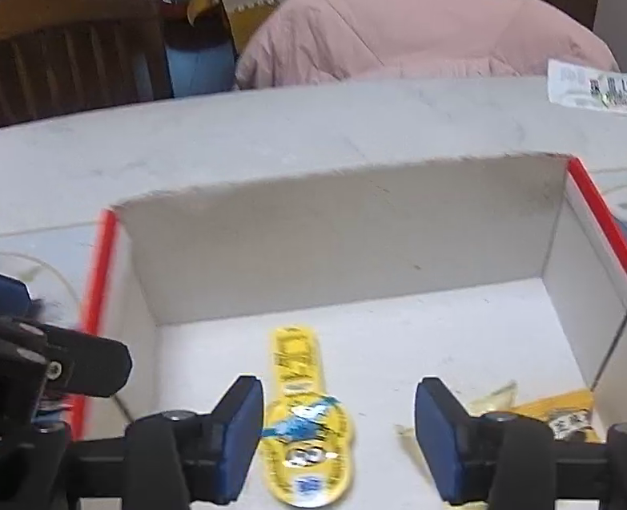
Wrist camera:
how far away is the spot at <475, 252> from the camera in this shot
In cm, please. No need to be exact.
38
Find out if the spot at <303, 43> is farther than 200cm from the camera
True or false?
false
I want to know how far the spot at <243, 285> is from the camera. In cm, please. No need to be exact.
38
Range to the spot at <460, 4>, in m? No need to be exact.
0.69
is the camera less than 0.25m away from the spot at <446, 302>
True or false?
false
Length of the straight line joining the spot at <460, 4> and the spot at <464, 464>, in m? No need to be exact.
0.71
